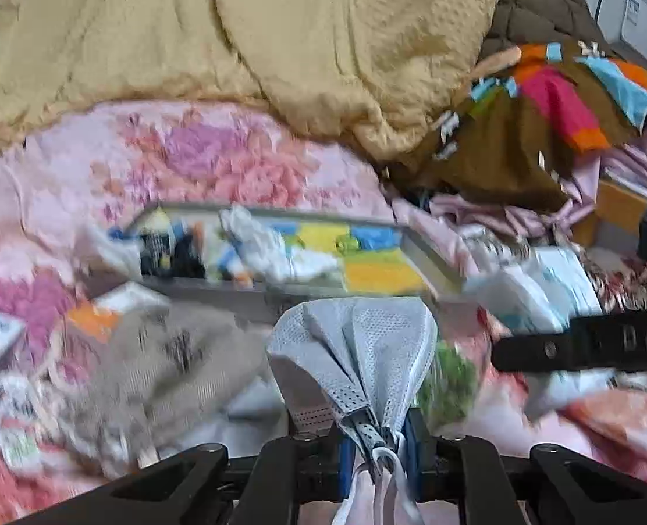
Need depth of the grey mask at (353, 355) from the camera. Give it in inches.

5.6 in

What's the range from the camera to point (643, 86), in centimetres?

56.0 cm

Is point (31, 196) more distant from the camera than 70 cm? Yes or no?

No

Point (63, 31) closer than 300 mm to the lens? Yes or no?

No

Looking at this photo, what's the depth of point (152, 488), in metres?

0.078 m

